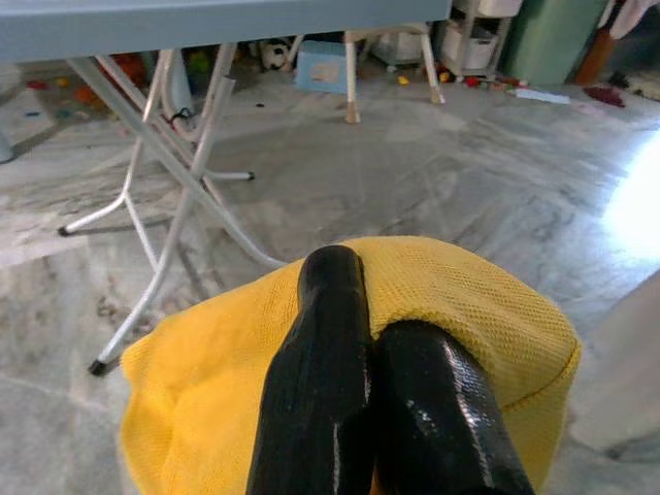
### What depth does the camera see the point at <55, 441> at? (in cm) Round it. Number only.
82

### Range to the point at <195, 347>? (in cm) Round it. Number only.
13

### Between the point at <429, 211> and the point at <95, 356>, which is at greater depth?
point at <429, 211>

